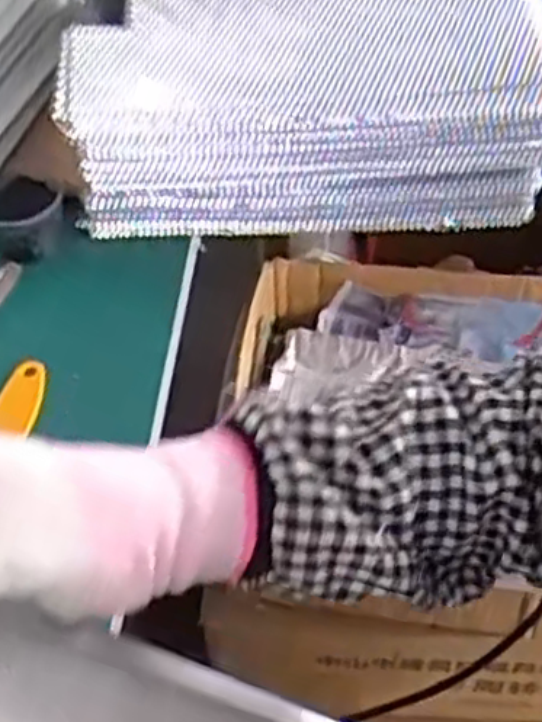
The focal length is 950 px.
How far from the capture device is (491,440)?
0.400 meters

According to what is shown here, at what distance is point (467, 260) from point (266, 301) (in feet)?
1.354

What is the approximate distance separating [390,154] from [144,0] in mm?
220

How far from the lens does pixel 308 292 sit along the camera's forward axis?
930 mm

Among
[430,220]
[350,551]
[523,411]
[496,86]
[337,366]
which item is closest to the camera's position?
[350,551]

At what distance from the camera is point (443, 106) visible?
0.661 metres

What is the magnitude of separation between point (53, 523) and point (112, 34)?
0.485 metres

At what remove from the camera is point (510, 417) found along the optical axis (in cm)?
40.5

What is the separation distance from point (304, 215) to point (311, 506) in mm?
420

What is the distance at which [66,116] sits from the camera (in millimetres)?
662

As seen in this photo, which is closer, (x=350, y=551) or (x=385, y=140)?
(x=350, y=551)

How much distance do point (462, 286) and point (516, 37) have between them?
0.253m

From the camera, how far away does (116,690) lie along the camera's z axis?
1.221 feet

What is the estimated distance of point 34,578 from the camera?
30.6 centimetres

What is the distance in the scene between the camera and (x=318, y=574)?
14.35 inches

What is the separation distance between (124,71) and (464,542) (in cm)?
43.4

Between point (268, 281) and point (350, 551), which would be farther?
point (268, 281)

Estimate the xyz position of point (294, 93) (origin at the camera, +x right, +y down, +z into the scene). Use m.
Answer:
(0.017, -0.185, 0.681)

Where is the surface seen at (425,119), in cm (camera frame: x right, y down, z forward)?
(10.5, -16.3, 66.0)

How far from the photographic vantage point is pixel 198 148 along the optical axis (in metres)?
0.681

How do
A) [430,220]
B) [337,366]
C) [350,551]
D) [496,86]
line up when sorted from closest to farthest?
[350,551], [496,86], [430,220], [337,366]

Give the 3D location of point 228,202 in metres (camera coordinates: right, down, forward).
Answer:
(-0.031, -0.117, 0.724)

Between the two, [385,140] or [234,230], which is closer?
[385,140]
